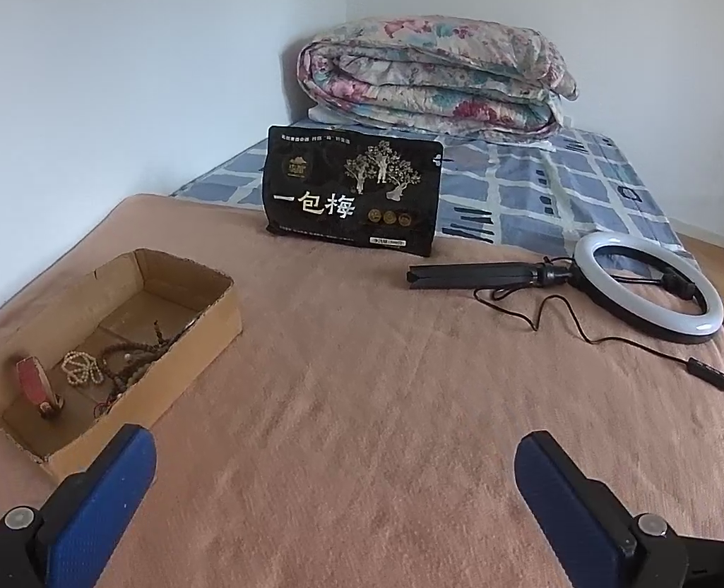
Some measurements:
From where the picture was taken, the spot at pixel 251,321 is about 18.2 inches away.
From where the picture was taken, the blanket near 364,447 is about 13.3 inches away.
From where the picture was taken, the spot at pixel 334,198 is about 22.3 inches away.
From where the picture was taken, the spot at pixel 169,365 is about 13.3 inches away.
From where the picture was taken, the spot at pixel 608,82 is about 49.4 inches away.
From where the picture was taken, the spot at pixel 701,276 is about 20.9 inches away.
